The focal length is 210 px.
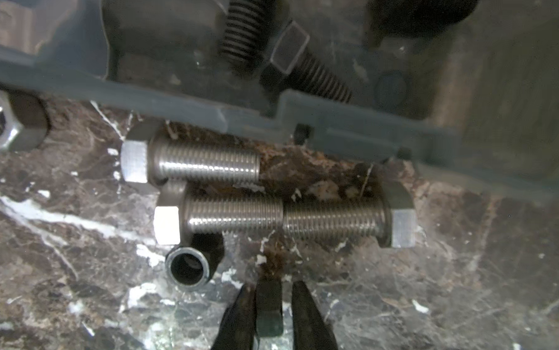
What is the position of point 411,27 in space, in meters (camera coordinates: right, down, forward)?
(0.054, -0.057, 0.086)

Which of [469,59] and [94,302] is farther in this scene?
[94,302]

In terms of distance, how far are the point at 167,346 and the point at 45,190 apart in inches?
3.89

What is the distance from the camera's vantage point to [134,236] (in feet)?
0.34

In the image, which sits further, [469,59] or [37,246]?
[37,246]

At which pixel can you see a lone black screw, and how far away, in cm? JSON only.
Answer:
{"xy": [269, 312], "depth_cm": 8.7}

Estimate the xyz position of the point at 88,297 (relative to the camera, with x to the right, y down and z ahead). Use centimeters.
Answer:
(-10.3, 6.1, 11.0)

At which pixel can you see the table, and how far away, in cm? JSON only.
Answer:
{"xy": [73, 280], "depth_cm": 10.8}

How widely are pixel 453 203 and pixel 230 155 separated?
0.345 feet

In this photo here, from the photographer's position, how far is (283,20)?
8.7 centimetres

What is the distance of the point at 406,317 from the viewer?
11.1cm

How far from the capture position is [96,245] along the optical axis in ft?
0.34

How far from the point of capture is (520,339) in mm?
113

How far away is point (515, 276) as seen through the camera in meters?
0.11

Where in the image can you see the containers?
[202,99]

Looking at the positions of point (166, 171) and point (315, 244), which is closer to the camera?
point (166, 171)

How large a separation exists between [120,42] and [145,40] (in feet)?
0.03

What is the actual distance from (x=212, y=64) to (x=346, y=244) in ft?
0.33

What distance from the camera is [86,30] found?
7.4 centimetres

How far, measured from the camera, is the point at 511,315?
111mm
